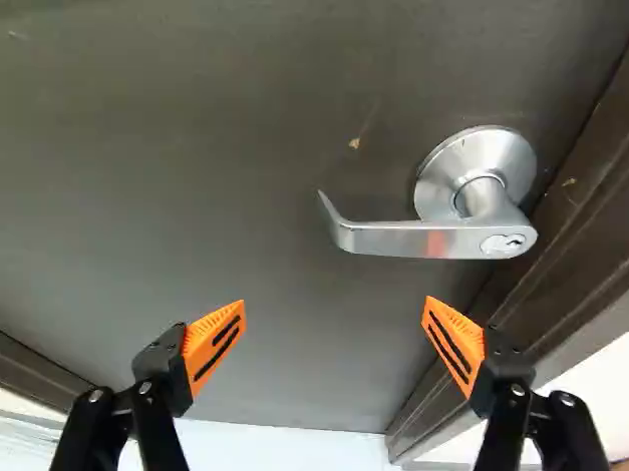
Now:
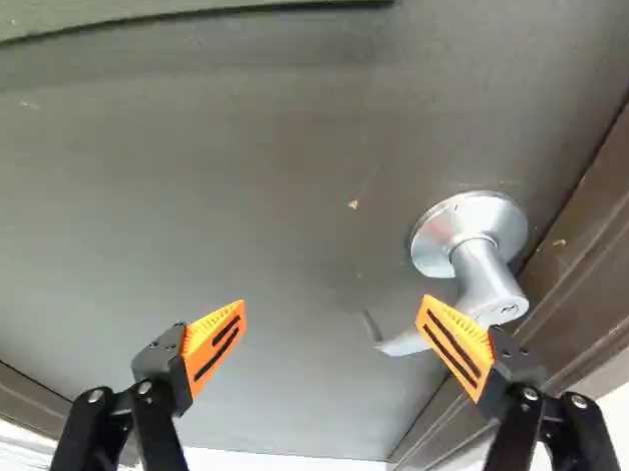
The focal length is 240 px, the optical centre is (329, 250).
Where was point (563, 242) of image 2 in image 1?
[572, 181]
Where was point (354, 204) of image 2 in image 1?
[355, 143]
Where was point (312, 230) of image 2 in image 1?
[311, 175]
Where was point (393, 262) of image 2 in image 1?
[395, 211]
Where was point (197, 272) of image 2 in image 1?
[193, 225]
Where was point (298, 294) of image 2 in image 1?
[297, 249]
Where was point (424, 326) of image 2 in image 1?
moved
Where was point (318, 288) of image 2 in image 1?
[318, 242]
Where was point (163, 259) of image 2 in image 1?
[158, 210]
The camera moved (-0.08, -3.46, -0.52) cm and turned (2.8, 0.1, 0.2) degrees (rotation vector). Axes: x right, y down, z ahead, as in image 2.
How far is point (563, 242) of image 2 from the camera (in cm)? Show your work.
Match in image 1: (572, 181)
Lens distortion: too large to triangulate
Depth by eye ~ 17.1 cm
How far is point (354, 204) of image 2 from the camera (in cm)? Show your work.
Match in image 1: (355, 143)
Lens distortion: small
With the camera's turn undone = (355, 143) rotated by (-2.8, -0.1, -0.2) degrees = (354, 157)
Parallax in y = 157 - 204 = -47 px
Pixels from centre = 157 - 250 = -93 px
Depth = (focal length * move down - pixels from centre * move ahead) / parallax = (240 * (-3.46) - (-93) * (-0.52)) / (-47) = (-830.4 - 48.36) / (-47) = -878.76 / (-47) = 18.7 cm
